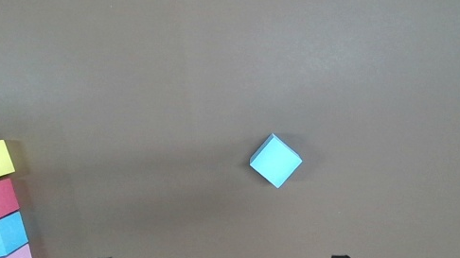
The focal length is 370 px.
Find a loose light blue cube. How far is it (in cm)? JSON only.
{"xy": [275, 160], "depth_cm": 58.4}
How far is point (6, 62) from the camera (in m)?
0.645
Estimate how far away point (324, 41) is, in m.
0.619
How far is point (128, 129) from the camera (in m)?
0.649
